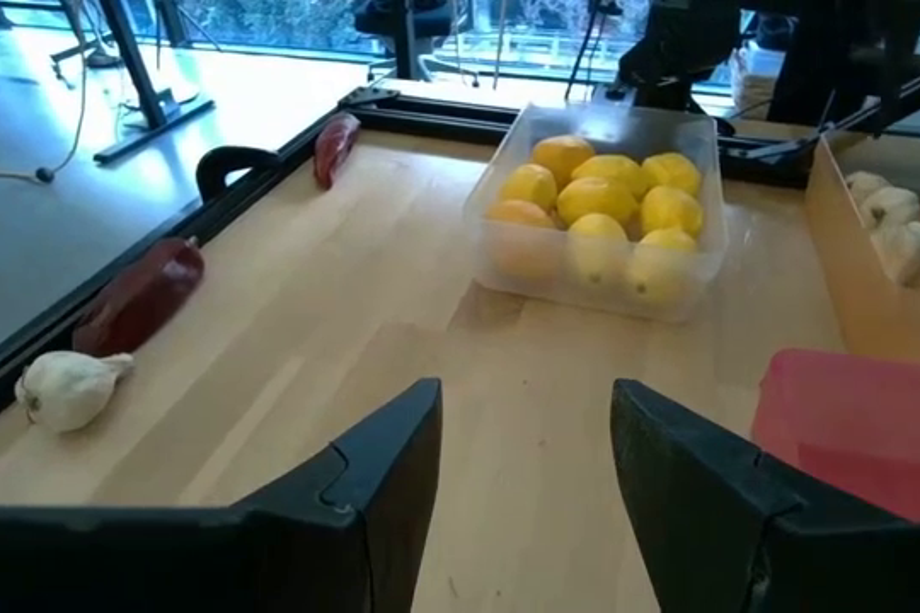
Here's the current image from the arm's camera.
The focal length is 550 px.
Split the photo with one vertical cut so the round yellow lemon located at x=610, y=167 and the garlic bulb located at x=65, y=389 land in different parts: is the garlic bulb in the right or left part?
Left
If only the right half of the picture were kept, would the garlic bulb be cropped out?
Yes
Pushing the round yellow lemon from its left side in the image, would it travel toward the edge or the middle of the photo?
The edge
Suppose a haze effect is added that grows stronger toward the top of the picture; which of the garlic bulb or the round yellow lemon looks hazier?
The round yellow lemon
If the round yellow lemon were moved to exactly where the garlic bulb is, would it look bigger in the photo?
Yes
